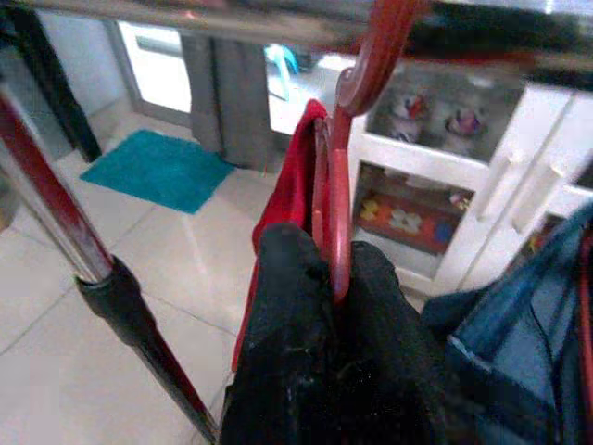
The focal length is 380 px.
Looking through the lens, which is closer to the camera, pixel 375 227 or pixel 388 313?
pixel 388 313

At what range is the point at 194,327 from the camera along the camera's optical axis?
0.993 m

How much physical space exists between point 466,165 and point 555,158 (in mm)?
149

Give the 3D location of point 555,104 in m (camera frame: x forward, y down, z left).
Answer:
(0.553, -0.171, -0.384)

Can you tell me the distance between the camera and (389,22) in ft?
0.204

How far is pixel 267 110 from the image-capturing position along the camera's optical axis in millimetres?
1156

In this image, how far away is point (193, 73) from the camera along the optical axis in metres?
1.133

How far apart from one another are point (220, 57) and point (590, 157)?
886 millimetres

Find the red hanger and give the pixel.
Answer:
(356, 87)

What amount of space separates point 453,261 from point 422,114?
36.3 centimetres

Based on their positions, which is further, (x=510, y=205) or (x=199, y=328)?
(x=199, y=328)

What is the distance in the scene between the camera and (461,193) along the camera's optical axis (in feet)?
2.654

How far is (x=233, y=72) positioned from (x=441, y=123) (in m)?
0.609

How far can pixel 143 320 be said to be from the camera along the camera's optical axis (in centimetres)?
28.3

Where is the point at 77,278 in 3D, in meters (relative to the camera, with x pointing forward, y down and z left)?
(0.235, 0.037, 0.136)

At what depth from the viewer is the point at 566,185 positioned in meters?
0.630

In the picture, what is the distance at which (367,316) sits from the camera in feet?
0.214

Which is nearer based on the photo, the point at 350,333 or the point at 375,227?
the point at 350,333
